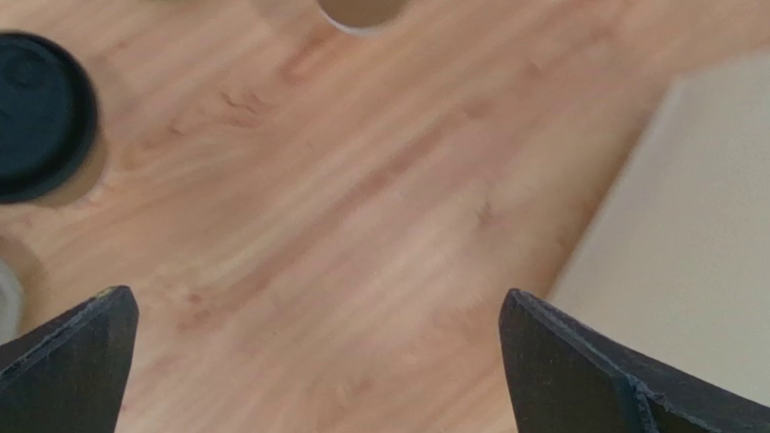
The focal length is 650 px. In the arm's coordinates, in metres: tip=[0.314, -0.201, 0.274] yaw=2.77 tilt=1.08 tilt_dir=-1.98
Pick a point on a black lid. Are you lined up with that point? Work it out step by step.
Black lid: at (6, 116)
Spot straight below the gripper: (292, 341)
Offset right in the picture ≈ -0.142 m
Offset up in the picture ≈ 0.101 m
Picture right, in the arm's axes = (cos(yaw), sin(yaw)) = (cos(2.77), sin(2.77)) = (-0.932, 0.363)
Picture up, in the arm's axes = (-sin(yaw), cos(yaw)) = (-0.363, -0.932)
Move = offset right × picture right + offset up × picture up = -0.142 × (-0.932, 0.363) + 0.101 × (-0.363, -0.932) = (0.096, -0.146) m
Goal = tip + move = (0.314, -0.201) + (0.096, -0.146) = (0.410, -0.347) m
Length of the move = √(0.096² + (-0.146)²) = 0.175 m
Lined up (within 0.02 m)? 0.175 ≥ 0.02, so no
